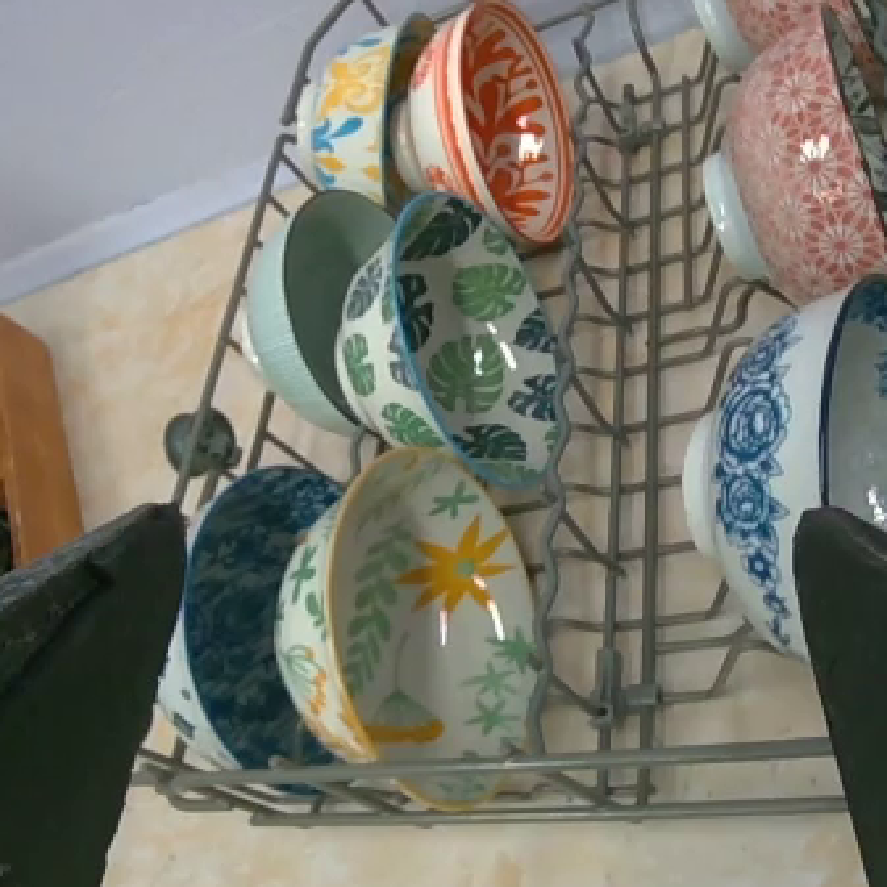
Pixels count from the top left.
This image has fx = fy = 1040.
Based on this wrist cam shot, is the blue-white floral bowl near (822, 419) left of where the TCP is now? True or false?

False

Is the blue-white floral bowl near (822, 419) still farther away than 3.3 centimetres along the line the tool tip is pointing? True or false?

True

